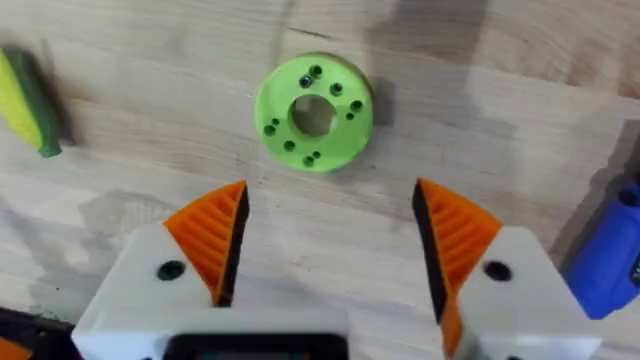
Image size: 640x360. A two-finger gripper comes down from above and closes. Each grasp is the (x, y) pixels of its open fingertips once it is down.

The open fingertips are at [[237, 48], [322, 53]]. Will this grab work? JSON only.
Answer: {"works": false, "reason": "finger_hits_object"}

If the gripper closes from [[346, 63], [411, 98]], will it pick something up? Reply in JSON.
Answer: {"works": false, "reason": "finger_hits_object"}

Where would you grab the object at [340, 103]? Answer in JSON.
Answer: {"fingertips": [[317, 113], [375, 148]]}

